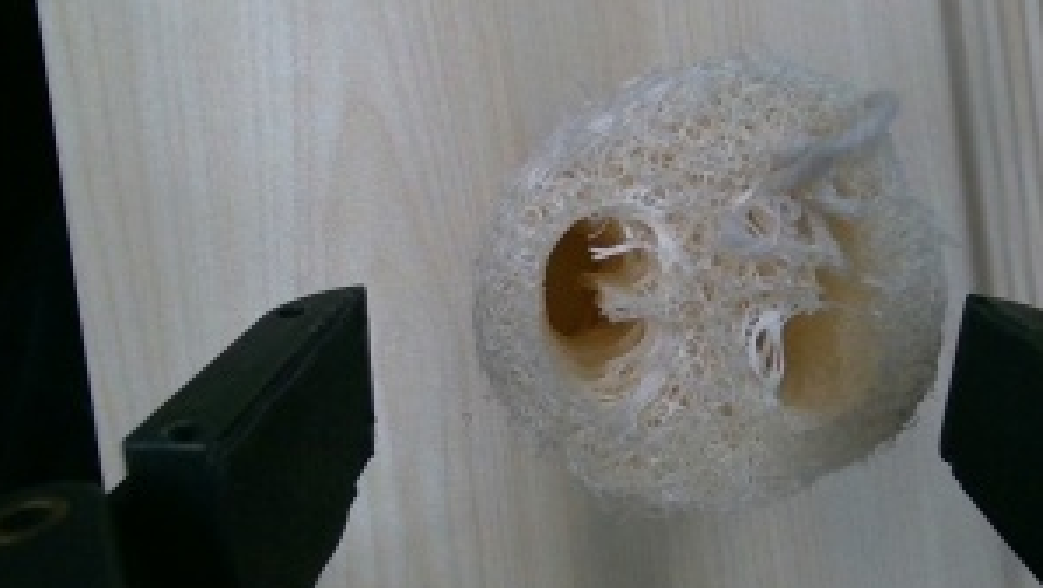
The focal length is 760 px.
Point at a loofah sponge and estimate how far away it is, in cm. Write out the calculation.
Pixel: (712, 274)
Edge pixels: (479, 337), (937, 235)
Apparent size = √((937 − 479)² + (337 − 235)²) = 469 px
True size ≈ 6.0 cm
Distance = focal length × true size / apparent size = 760 × 6.0 / 469 = 9.7 cm
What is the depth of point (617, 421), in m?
0.101
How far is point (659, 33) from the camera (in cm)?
17.6
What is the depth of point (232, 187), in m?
0.174
